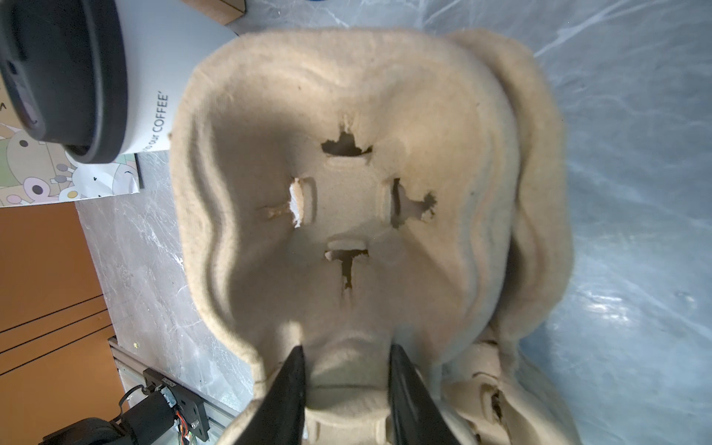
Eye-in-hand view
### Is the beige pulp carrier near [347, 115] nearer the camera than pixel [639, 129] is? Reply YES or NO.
YES

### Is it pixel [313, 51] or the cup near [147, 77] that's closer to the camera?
pixel [313, 51]

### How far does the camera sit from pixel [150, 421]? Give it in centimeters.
39.7 cm

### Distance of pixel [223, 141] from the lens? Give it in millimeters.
72 mm

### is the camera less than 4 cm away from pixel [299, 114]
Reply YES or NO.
NO

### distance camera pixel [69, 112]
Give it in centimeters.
9.7 cm

